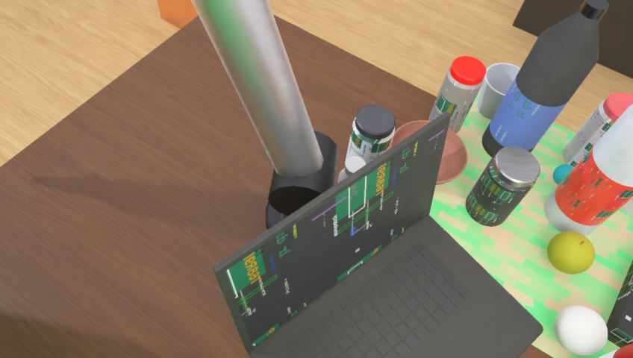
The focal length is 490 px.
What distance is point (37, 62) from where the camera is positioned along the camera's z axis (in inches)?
86.32

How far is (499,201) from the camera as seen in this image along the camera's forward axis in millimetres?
733

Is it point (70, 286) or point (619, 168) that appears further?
point (70, 286)

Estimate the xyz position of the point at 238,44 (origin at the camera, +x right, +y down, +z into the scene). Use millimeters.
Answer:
(-71, -123, 445)

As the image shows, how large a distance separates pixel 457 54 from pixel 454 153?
1712 millimetres

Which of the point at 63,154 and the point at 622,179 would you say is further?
the point at 63,154

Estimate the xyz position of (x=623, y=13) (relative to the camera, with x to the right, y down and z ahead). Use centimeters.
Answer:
(139.2, -74.9, 220.3)

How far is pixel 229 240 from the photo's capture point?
29.87 inches

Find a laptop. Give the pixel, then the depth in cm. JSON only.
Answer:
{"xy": [372, 274], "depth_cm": 73.0}

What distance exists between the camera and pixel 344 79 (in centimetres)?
96.5

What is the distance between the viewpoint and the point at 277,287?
0.597 meters

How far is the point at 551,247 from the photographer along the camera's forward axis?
74.7 centimetres

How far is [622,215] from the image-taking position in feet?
2.727

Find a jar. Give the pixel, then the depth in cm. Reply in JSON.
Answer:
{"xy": [459, 90], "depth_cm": 79.8}

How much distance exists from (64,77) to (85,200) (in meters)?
1.633

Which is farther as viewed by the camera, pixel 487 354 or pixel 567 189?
pixel 567 189

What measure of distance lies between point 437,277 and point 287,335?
0.242 meters

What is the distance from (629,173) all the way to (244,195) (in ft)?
1.844

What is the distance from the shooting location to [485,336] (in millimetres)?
689
